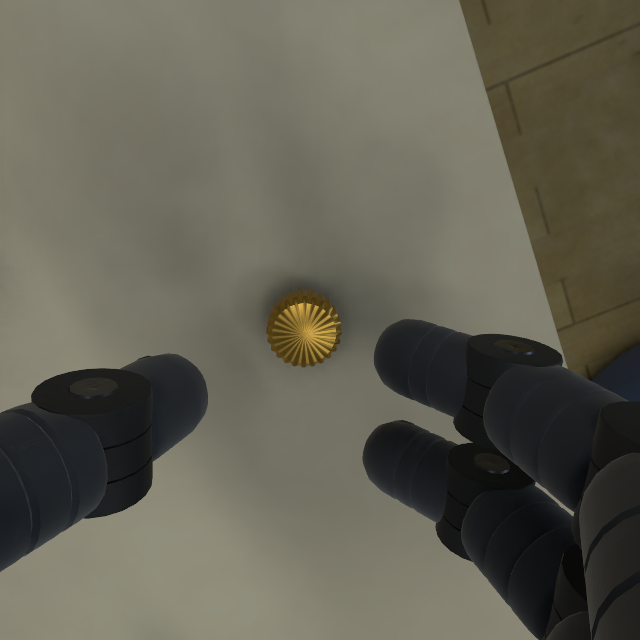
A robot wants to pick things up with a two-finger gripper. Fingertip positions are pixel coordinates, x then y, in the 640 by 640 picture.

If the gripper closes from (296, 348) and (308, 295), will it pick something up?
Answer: No

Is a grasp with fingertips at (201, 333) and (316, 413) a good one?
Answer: No

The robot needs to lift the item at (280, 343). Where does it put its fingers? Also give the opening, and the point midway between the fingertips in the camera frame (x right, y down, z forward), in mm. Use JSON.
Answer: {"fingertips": [[241, 327], [365, 320]], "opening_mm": 50, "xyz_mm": [-6, 2, 222]}

